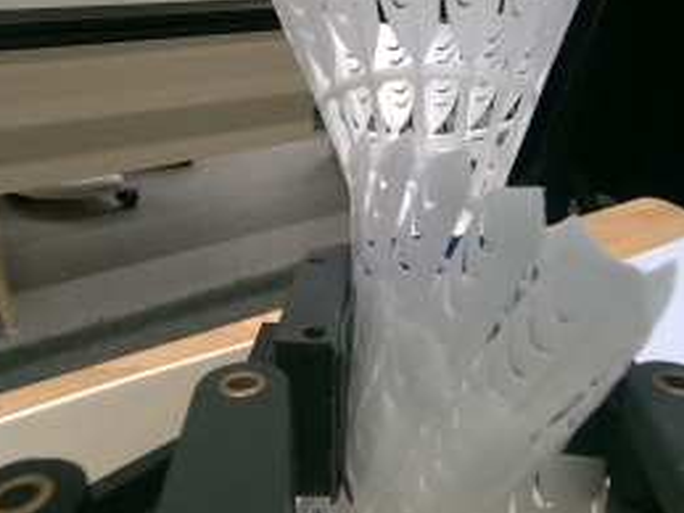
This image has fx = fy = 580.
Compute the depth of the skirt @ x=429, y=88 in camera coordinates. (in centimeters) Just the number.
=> 8.7
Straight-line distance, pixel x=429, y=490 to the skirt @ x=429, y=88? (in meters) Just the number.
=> 0.059
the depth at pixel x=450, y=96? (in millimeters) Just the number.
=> 87
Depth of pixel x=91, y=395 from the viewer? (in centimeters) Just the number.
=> 35.9
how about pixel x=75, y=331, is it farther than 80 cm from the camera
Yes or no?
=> yes
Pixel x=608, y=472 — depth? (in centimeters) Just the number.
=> 7.5
